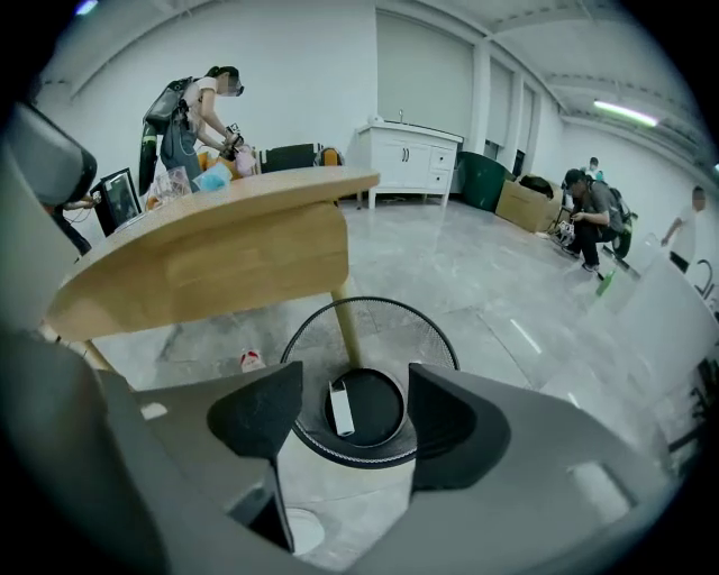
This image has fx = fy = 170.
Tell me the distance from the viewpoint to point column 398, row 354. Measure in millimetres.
480

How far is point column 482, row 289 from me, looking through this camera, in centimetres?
69.2

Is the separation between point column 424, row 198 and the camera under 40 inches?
no

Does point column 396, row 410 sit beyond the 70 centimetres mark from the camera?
no

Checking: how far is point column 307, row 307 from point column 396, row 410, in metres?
0.454

